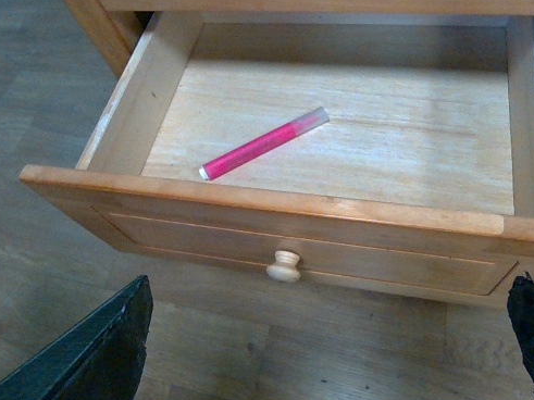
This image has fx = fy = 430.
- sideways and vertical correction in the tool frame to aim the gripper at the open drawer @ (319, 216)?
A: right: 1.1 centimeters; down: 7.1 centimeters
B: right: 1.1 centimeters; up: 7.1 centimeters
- A
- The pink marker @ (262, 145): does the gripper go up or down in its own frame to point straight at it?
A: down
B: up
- A
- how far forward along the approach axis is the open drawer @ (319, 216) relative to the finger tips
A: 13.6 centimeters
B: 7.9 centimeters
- A
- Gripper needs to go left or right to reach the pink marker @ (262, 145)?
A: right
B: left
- B
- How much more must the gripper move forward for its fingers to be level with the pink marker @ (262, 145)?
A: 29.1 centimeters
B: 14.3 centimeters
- A
